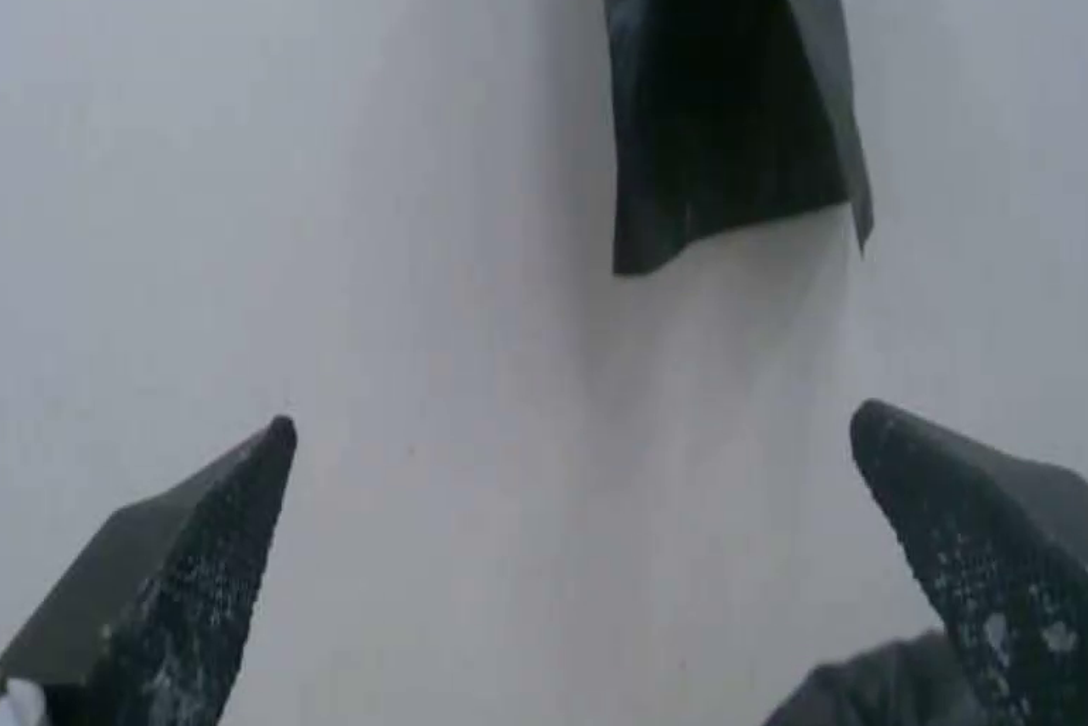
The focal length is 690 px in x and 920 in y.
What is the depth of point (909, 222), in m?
0.418
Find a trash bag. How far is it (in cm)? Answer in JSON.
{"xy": [729, 47], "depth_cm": 31.9}
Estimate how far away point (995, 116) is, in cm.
39.6
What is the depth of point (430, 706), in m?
0.463
